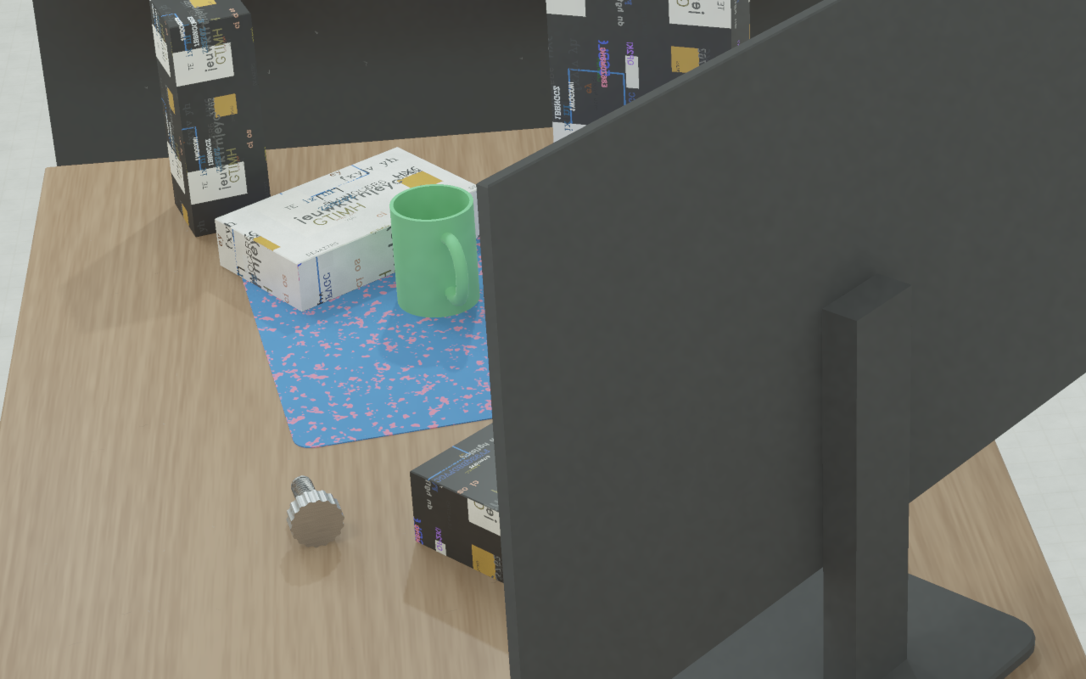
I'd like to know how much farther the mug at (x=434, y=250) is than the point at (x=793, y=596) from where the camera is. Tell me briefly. Roughly 0.35 meters.
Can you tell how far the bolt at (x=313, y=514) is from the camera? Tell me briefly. 1.97 meters.
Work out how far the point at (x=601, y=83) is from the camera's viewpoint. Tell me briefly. Approximately 2.40 meters.
